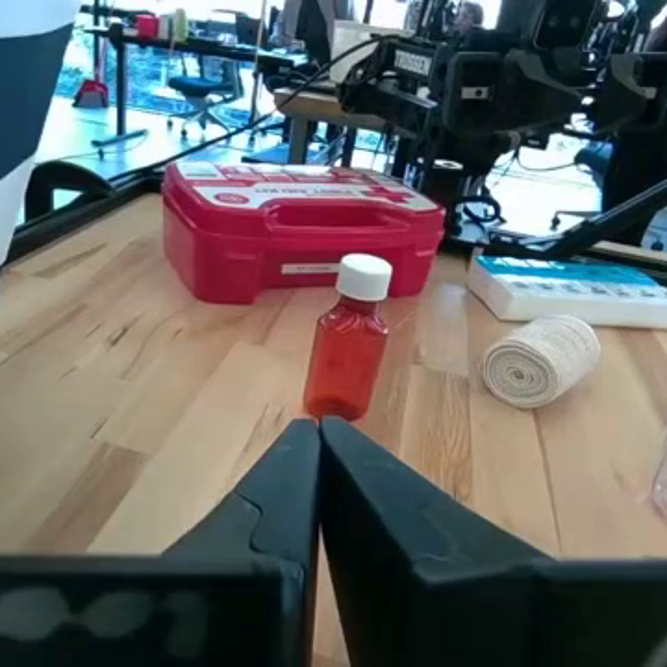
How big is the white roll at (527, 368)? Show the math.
Actual size ≈ 8.7 cm
Endpoints: (490, 387), (596, 334)
Apparent size = √((596 - 490)² + (387 - 334)²) = 119 px
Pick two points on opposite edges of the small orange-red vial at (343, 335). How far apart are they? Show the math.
Actual size ≈ 4.2 cm
Endpoints: (317, 330), (384, 345)
Apparent size = √((384 - 317)² + (345 - 330)²) = 69 px
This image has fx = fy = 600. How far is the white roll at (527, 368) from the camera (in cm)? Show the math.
Distance from the camera = focal length · actual size / apparent size = 600 · 8.7 / 119 = 43.9 cm
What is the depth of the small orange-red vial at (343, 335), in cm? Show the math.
Distance from the camera = focal length · actual size / apparent size = 600 · 4.2 / 69 = 36.5 cm
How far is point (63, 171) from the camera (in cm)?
70.2
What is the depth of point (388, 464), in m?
0.083
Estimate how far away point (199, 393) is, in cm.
41.0
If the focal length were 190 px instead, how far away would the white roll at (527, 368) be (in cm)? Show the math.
Distance from the camera = focal length · actual size / apparent size = 190 · 8.7 / 119 = 13.9 cm
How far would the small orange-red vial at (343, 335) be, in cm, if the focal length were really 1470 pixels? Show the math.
Distance from the camera = focal length · actual size / apparent size = 1470 · 4.2 / 69 = 89.5 cm
